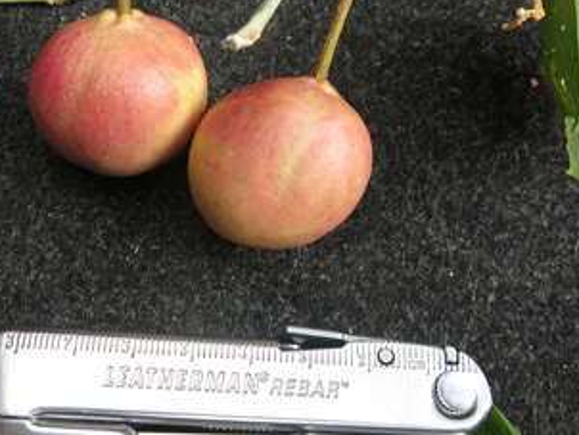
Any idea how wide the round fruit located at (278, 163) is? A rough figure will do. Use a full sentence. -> The breadth of the round fruit located at (278, 163) is about 33 millimeters.
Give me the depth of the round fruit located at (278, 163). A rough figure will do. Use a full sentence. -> The round fruit located at (278, 163) sits 255 millimeters from the camera.
